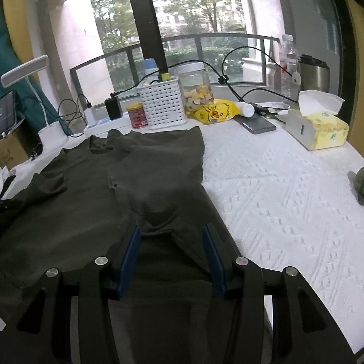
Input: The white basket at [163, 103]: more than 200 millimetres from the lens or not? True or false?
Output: True
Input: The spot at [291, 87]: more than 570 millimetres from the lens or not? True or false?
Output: False
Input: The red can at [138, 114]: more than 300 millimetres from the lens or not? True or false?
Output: True
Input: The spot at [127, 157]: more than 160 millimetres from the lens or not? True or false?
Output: True
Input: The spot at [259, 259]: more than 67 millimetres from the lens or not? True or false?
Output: True
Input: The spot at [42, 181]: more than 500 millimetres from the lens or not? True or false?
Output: False
